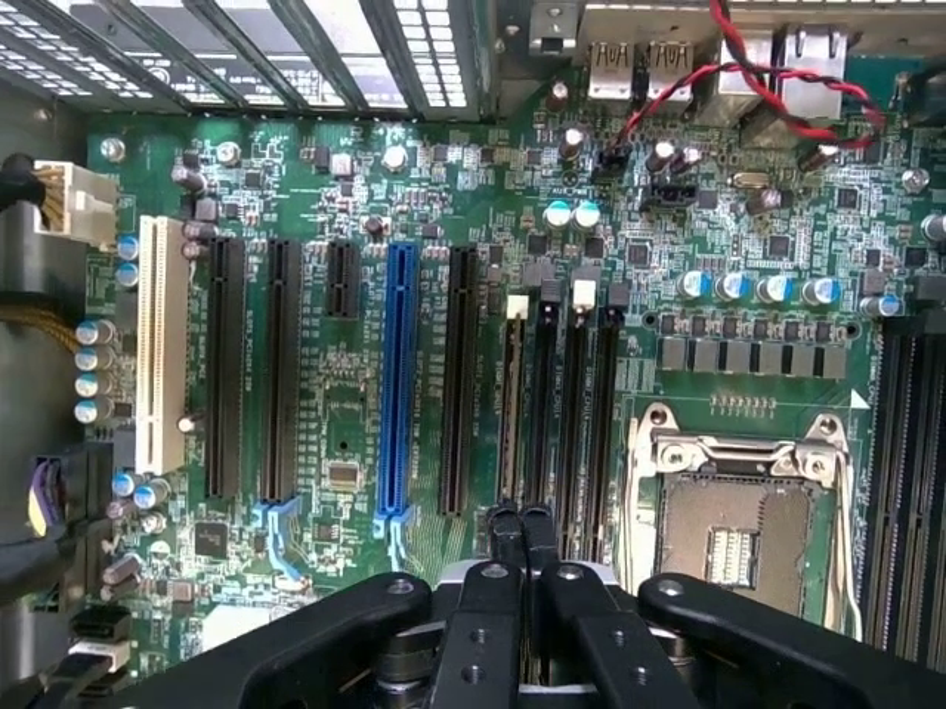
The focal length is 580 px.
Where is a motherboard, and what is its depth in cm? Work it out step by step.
Location: (370, 331)
Opposite edges: (79, 390), (882, 346)
Size in pixels = sqrt((882 - 79)^2 + (390 - 346)^2) = 804 px
True size: about 27.2 cm
Depth = focal length * true size / size in pixels = 580 * 27.2 / 804 = 19.6 cm
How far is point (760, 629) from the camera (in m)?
0.089
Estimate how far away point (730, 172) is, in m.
0.191
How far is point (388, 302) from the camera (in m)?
0.189
